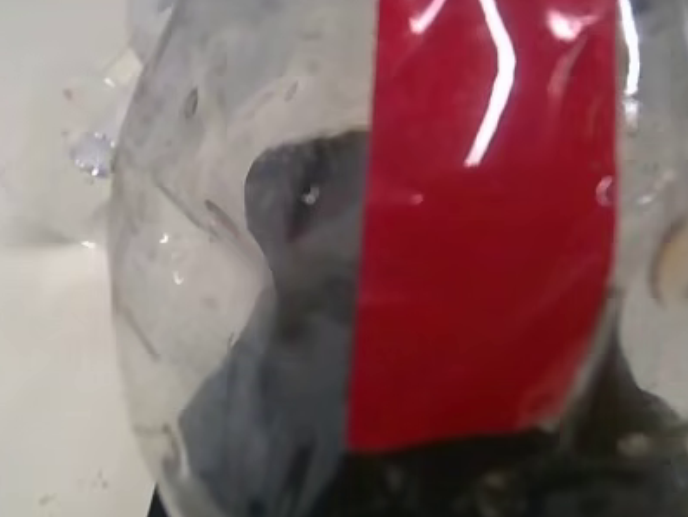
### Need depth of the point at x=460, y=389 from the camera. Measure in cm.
~8.2 centimeters.

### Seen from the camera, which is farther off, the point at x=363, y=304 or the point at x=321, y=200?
The point at x=321, y=200.

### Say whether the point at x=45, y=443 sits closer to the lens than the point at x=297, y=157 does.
No.

